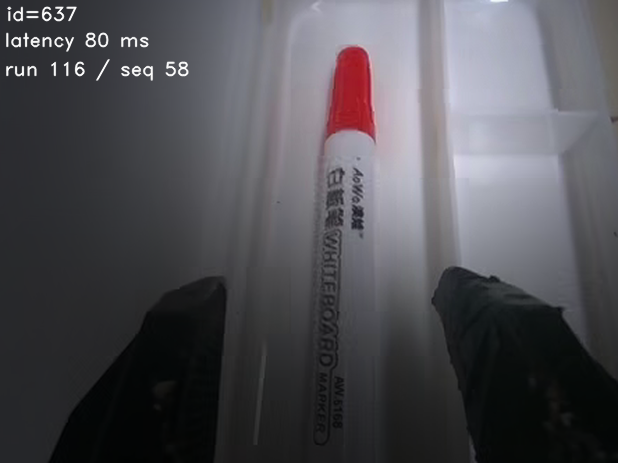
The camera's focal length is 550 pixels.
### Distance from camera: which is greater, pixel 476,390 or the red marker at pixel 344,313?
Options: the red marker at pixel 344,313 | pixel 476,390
the red marker at pixel 344,313

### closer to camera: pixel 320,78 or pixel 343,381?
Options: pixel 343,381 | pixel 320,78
pixel 343,381

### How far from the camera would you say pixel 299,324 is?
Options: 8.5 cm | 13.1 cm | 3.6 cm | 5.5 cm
13.1 cm

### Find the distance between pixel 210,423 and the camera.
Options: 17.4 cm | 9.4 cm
9.4 cm

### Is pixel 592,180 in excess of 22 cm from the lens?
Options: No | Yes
No

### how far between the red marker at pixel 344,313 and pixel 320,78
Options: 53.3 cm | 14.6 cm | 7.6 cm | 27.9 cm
7.6 cm

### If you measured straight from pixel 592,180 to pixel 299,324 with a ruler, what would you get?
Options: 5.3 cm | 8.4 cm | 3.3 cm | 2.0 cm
8.4 cm

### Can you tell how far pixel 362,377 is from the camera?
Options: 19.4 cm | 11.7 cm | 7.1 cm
11.7 cm

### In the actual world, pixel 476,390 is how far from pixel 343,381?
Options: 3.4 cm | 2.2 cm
3.4 cm

